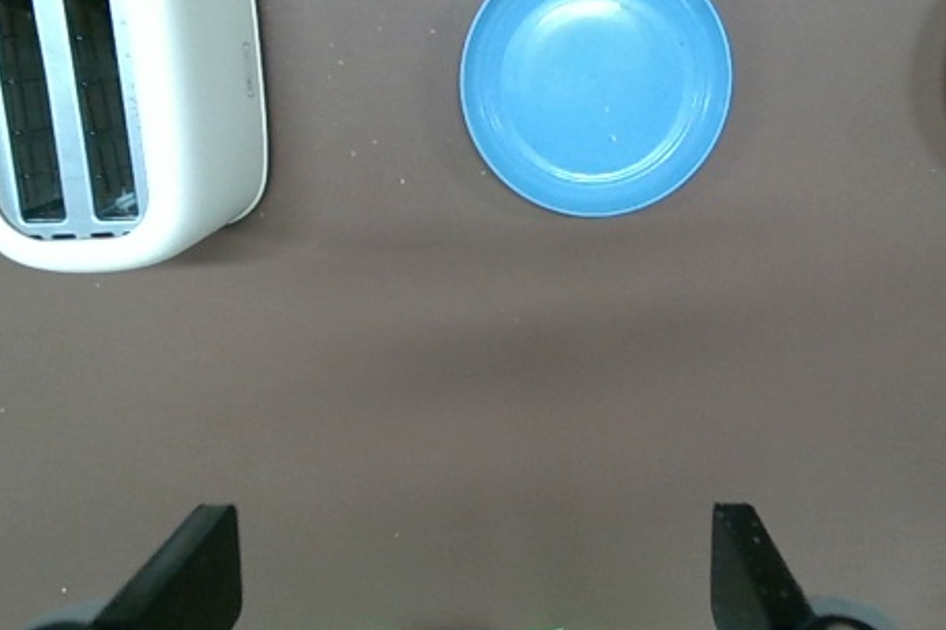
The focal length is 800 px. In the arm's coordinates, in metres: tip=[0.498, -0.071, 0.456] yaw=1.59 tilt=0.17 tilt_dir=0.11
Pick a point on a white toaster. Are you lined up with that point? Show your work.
White toaster: at (93, 3)
Where the gripper would land: (506, 150)
Error right in the image ≈ -0.231 m
Error up in the image ≈ 0.111 m
Image right, in the arm's axes = (cos(yaw), sin(yaw)) = (cos(1.59), sin(1.59)) = (-0.019, 1.000)
Image up, in the arm's axes = (-sin(yaw), cos(yaw)) = (-1.000, -0.019)
Move = error right · image right + error up · image up = -0.231 · (-0.019, 1.000) + 0.111 · (-1.000, -0.019) = (-0.107, -0.233) m
Goal = tip + move = (0.498, -0.071) + (-0.107, -0.233) = (0.391, -0.304) m
Distance to move = √((-0.107)² + (-0.233)²) = 0.256 m
Lined up (within 0.02 m)? 0.256 ≥ 0.02, so no
